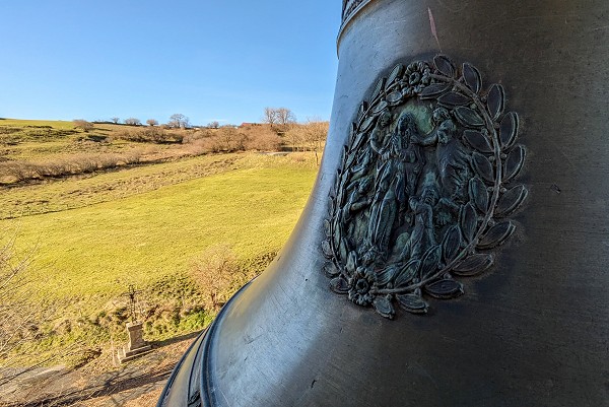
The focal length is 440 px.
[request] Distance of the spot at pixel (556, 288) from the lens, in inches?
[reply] ~20.1 inches.
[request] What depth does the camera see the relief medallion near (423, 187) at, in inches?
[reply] ~20.7 inches.
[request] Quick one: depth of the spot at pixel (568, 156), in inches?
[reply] ~20.3 inches.
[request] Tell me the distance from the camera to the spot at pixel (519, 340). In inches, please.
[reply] ~20.1 inches.
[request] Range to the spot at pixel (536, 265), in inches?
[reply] ~20.2 inches.
